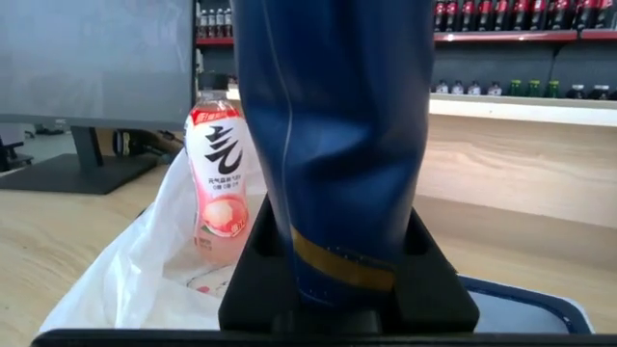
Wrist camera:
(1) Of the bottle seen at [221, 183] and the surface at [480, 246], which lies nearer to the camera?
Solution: bottle seen at [221, 183]
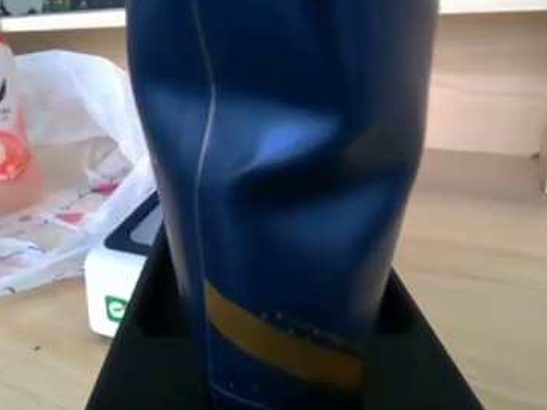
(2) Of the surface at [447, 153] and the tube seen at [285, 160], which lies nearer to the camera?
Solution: tube seen at [285, 160]
